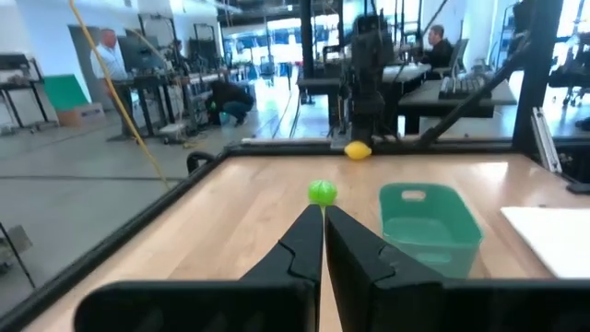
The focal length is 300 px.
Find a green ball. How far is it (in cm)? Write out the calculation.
Pixel: (322, 193)
Opposite edges: (308, 193), (336, 193)
Span in pixels = 336 - 308 = 28 px
Physical span: about 4.7 cm
Depth = focal length * physical span / span in pixels = 300 * 4.7 / 28 = 50.4 cm
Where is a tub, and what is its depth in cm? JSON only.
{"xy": [430, 226], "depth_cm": 41.8}
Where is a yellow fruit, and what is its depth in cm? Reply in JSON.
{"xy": [359, 149], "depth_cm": 69.3}
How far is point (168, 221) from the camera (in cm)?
49.6
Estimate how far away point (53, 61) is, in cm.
504.5
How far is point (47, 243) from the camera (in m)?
1.968
